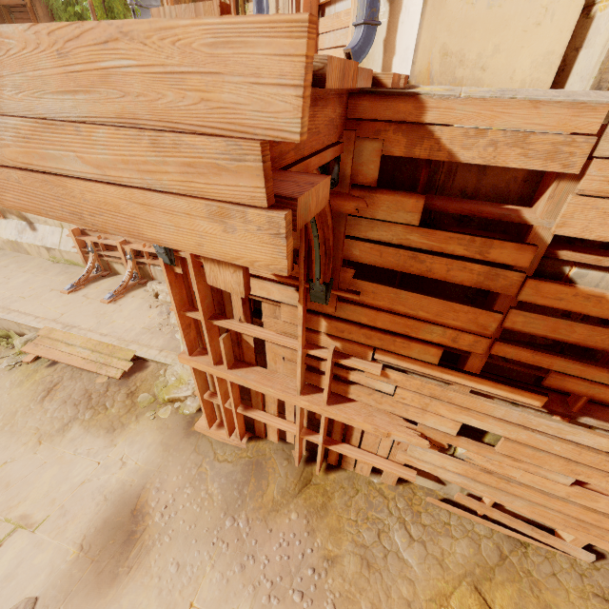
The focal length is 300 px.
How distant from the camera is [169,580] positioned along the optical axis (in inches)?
139

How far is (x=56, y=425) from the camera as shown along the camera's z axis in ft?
18.6

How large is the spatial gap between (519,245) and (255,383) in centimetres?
292

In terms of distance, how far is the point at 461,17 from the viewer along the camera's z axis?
203cm

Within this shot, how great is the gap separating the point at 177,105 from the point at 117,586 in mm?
5000

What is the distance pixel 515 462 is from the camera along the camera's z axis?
2.95 m

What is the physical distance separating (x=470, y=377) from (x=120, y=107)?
2.87 metres

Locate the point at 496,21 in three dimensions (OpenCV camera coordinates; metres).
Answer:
(1.29, -1.90, 2.05)

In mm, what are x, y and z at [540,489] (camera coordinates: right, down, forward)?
(2381, 1864, 3066)

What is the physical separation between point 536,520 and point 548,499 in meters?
0.91

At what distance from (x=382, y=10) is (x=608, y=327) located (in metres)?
2.79

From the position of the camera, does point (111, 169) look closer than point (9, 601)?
Yes

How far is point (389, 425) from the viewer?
3.25 metres

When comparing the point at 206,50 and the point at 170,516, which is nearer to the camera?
the point at 206,50

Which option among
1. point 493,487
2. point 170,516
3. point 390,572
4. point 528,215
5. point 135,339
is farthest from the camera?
point 135,339

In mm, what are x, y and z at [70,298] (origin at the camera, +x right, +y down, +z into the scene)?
(-6569, -174, 8562)

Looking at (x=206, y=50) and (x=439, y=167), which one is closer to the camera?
(x=206, y=50)

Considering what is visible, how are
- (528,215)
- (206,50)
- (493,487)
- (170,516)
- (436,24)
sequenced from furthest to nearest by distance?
(170,516)
(493,487)
(436,24)
(528,215)
(206,50)

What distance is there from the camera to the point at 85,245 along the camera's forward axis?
9.54m

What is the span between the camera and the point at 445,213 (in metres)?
2.27

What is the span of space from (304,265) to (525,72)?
2.14 meters

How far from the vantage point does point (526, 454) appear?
9.30 feet

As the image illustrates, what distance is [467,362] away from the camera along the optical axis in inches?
102
